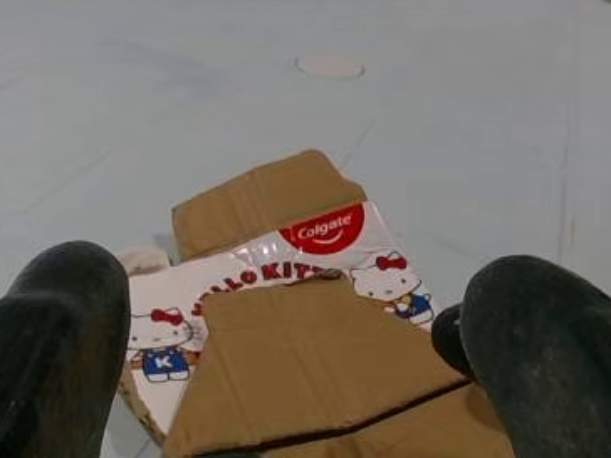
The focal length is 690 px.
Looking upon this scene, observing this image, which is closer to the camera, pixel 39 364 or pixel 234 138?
pixel 39 364

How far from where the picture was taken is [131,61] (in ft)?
1.57

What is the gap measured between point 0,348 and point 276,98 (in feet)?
1.27

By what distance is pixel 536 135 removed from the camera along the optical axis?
0.43m

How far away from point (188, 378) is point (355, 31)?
1.387 ft

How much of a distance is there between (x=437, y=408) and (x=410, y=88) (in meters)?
0.30

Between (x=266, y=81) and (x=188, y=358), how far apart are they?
27.2 cm

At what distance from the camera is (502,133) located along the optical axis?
42.5 cm

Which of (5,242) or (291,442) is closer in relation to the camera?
(291,442)

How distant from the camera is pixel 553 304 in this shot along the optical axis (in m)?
0.09

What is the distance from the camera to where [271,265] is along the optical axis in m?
0.27

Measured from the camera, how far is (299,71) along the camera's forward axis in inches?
19.15

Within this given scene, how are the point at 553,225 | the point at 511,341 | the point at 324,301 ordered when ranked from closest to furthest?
the point at 511,341 → the point at 324,301 → the point at 553,225

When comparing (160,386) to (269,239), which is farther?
(269,239)

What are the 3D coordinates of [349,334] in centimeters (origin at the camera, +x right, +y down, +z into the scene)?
(1.5, 3.8, 24.5)

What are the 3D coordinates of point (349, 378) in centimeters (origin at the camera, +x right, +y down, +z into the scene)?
(1.4, 4.9, 22.8)

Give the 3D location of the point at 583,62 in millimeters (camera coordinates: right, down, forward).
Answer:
(221, -133, 561)

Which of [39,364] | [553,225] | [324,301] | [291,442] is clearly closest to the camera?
[39,364]

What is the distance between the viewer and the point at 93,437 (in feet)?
0.27

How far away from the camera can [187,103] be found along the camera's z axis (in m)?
0.42

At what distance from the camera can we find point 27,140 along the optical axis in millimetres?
365

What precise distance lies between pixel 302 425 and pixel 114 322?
13.0cm

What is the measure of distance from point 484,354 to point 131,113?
0.34 metres
